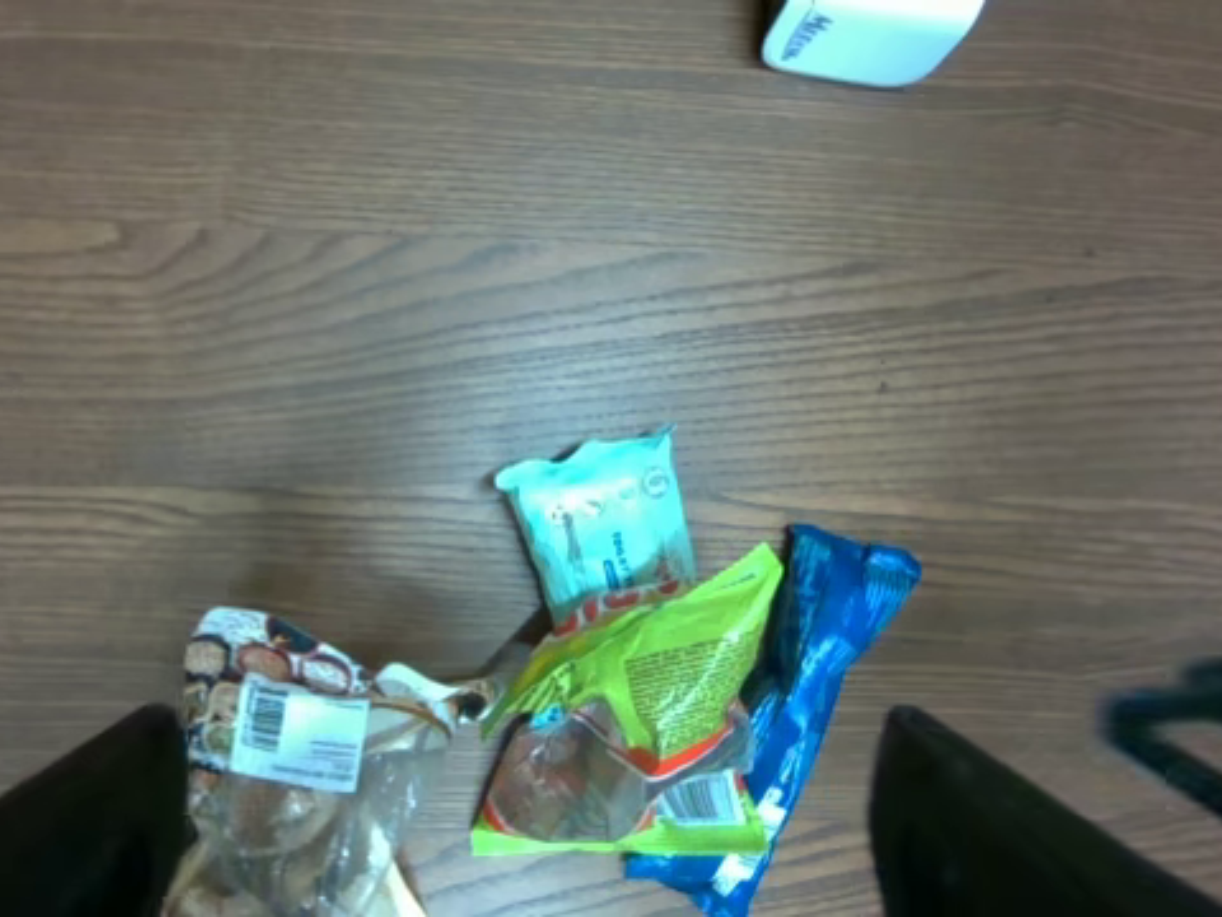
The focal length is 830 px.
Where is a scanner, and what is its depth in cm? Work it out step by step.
Position in the image: (869, 39)
Opposite edges: (759, 44), (958, 44)
Span in the image = 958 − 759 = 199 px
Physical span ≈ 9.2 cm
Distance = focal length × physical span / span in the image = 830 × 9.2 / 199 = 38.4 cm
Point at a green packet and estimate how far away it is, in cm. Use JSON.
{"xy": [642, 701], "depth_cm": 31.7}
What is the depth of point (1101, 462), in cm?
43.6
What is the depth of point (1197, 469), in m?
0.443
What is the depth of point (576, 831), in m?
0.342
